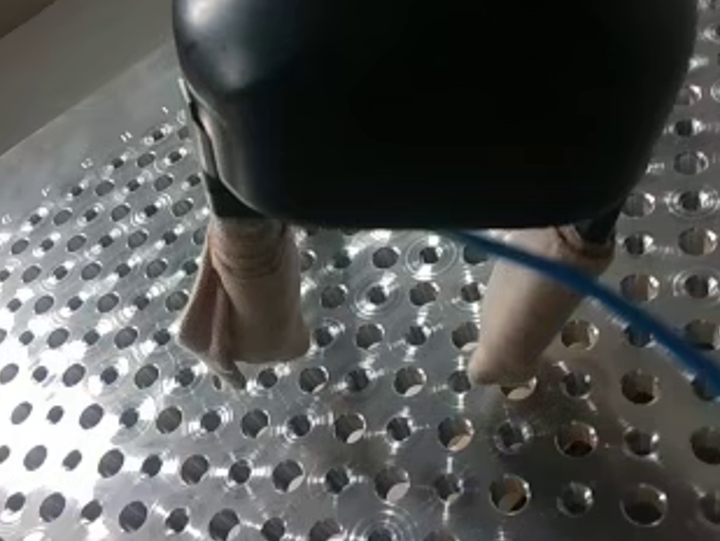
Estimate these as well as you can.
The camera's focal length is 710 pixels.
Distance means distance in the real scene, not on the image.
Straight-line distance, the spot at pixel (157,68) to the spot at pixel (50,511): 0.209 m.
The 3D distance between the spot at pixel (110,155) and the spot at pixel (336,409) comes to 0.171 m.
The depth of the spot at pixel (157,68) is 0.330 m.
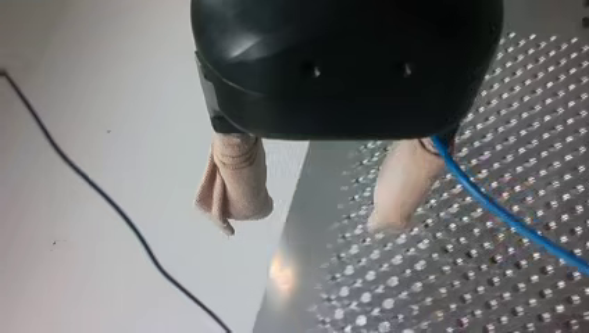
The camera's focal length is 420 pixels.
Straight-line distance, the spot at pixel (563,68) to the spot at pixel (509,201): 0.164 m.
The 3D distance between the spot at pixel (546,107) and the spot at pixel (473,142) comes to 0.081 m.
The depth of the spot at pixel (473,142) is 0.421 m.
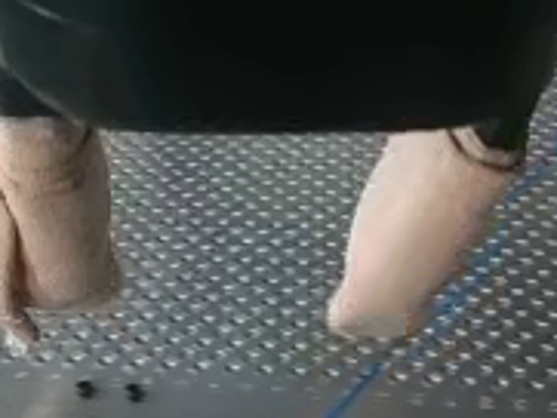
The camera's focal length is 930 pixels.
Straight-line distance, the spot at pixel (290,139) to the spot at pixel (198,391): 0.273 m.
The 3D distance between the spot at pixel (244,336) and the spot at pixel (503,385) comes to 0.160 m.
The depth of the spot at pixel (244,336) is 0.605 m.
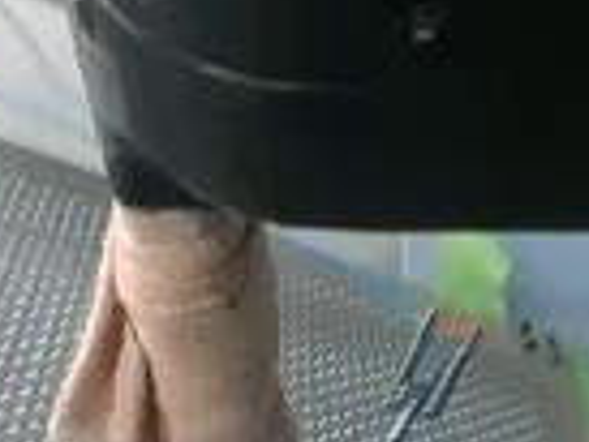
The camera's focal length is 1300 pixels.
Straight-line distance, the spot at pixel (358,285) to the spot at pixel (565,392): 0.192 m.
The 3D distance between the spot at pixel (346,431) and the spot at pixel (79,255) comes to 0.230 m.
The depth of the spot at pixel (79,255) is 0.941 m.
